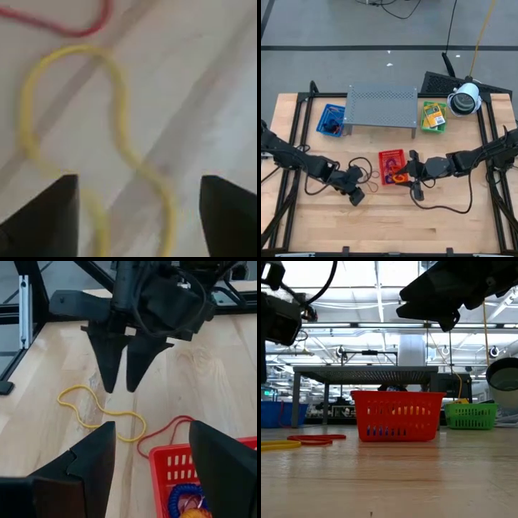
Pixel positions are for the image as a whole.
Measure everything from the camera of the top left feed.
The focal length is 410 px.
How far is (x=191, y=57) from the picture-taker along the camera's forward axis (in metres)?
0.182

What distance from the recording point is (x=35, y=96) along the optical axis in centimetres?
14.2

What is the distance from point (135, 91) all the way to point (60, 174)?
0.045m

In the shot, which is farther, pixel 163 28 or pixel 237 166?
pixel 237 166

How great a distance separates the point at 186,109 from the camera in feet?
0.602

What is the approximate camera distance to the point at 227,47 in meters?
0.193

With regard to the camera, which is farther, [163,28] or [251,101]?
[251,101]

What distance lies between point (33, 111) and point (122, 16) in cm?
5.2

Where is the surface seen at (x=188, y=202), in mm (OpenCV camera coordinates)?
(27, 34, 191)

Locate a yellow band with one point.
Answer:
[125, 145]

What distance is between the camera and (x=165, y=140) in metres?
0.178

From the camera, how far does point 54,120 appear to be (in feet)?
0.485

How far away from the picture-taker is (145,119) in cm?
17.1

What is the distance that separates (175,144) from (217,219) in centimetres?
8.7

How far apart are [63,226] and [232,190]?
3.9 cm

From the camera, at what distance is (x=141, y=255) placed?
179mm

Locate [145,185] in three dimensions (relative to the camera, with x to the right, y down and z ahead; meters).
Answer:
(0.007, 0.024, 0.175)

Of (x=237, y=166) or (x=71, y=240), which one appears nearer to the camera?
(x=71, y=240)
